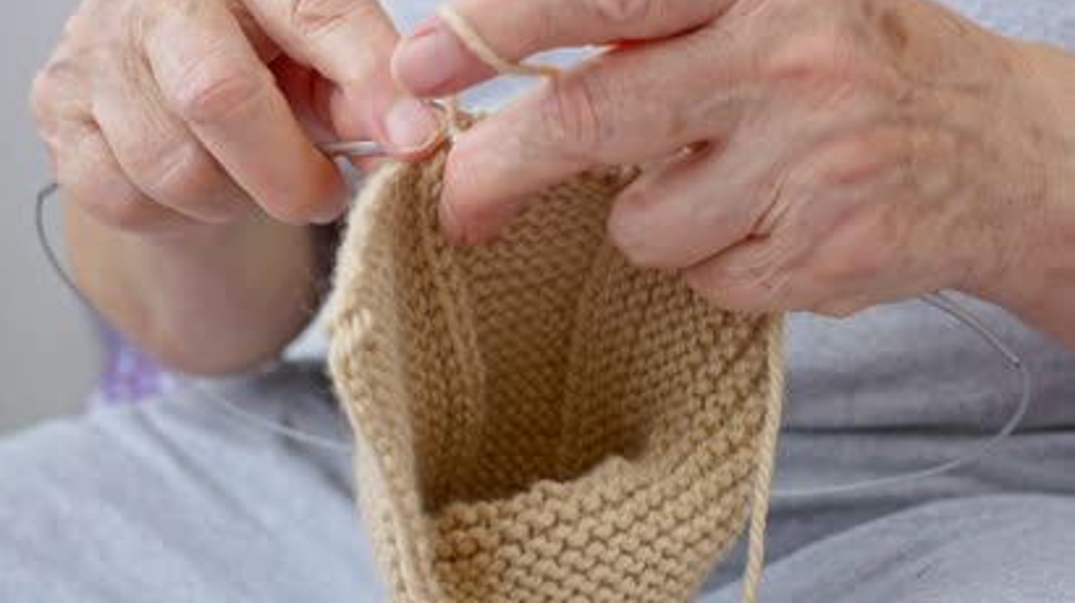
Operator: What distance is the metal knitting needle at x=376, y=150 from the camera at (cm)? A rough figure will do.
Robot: 55 cm, roughly.
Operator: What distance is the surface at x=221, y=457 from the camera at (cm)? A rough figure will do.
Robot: 72 cm, roughly.
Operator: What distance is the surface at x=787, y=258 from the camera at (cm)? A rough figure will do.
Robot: 52 cm, roughly.
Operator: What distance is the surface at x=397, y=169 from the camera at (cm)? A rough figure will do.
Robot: 54 cm, roughly.
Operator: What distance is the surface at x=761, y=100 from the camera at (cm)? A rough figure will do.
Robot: 49 cm, roughly.
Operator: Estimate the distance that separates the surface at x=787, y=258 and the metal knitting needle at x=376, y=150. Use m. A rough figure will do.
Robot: It's about 0.10 m.
